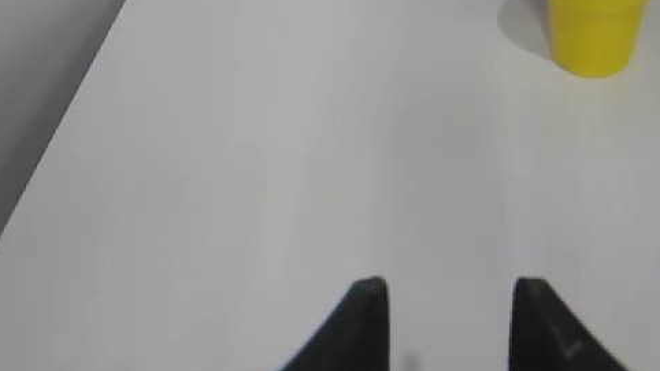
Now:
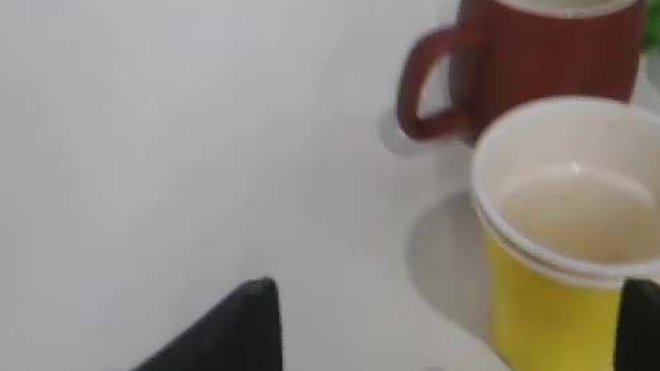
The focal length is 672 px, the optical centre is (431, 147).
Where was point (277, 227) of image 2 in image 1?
[414, 10]
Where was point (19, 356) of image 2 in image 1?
[282, 77]
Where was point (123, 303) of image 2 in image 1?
[332, 51]
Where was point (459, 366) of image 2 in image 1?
[531, 69]
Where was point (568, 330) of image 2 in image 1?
[591, 24]
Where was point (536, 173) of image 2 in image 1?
out of view
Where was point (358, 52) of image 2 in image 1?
out of view
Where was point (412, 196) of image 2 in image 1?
out of view
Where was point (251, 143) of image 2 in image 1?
out of view
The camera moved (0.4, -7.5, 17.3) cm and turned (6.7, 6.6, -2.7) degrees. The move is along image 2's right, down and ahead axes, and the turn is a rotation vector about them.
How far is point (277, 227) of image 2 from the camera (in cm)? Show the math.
Match in image 1: (414, 10)
Lens distortion: small
Corrected for the turn = (414, 10) rotated by (-6.7, -6.6, 2.7) degrees = (341, 87)
Parallax in y = 87 - 227 = -140 px
Pixels from centre = 87 - 147 = -60 px
Depth = (focal length × move down - pixels from centre × move ahead) / parallax = (672 × (-7.5) - (-60) × 17.3) / (-140) = (-5040 - (-1038)) / (-140) = -4002 / (-140) = 28.6 cm
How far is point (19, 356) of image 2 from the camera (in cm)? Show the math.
Match in image 1: (282, 77)
Lens distortion: small
Corrected for the turn = (282, 77) rotated by (-6.7, -6.6, 2.7) degrees = (201, 146)
Parallax in y = 146 - 356 = -210 px
Pixels from centre = 146 - 147 = -1 px
Depth = (focal length × move down - pixels from centre × move ahead) / parallax = (672 × (-7.5) - (-1) × 17.3) / (-210) = (-5040 - (-17.3)) / (-210) = -5022.7 / (-210) = 23.9 cm
